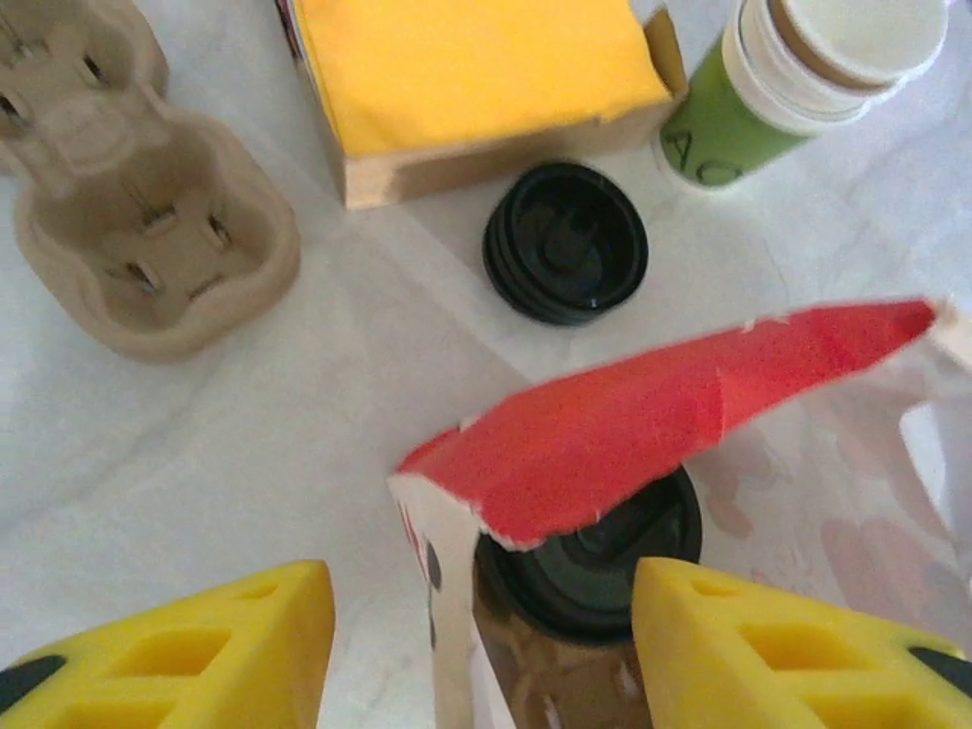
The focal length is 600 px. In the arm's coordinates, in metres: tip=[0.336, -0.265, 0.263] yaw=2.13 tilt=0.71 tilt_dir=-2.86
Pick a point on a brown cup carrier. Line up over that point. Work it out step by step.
Brown cup carrier: pixel (157, 231)
Going straight down, the gripper lands at: (376, 529)
Error right in the picture ≈ -0.118 m
Error up in the picture ≈ 0.151 m
Picture right, in the arm's axes = (cos(yaw), sin(yaw)) = (cos(2.13), sin(2.13)) = (-0.531, 0.848)
Picture up, in the arm's axes = (-sin(yaw), cos(yaw)) = (-0.848, -0.531)
Move = error right · picture right + error up · picture up = -0.118 · (-0.531, 0.848) + 0.151 · (-0.848, -0.531) = (-0.065, -0.180) m
New position = tip + move = (0.336, -0.265) + (-0.065, -0.180) = (0.271, -0.445) m
Distance to move = √((-0.065)² + (-0.180)²) = 0.191 m
Lined up already (within 0.02 m)? 0.191 ≥ 0.02, so no
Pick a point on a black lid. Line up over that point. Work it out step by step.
Black lid: pixel (565, 246)
Going straight down, the gripper lands at: (376, 529)
Error right in the picture ≈ 0.100 m
Error up in the picture ≈ 0.156 m
Picture right, in the arm's axes = (cos(yaw), sin(yaw)) = (cos(2.13), sin(2.13)) = (-0.531, 0.848)
Picture up, in the arm's axes = (-sin(yaw), cos(yaw)) = (-0.848, -0.531)
Move = error right · picture right + error up · picture up = 0.100 · (-0.531, 0.848) + 0.156 · (-0.848, -0.531) = (-0.185, 0.002) m
New position = tip + move = (0.336, -0.265) + (-0.185, 0.002) = (0.151, -0.263) m
Distance to move = √((-0.185)² + 0.002²) = 0.185 m
Lined up already (within 0.02 m)? 0.185 ≥ 0.02, so no
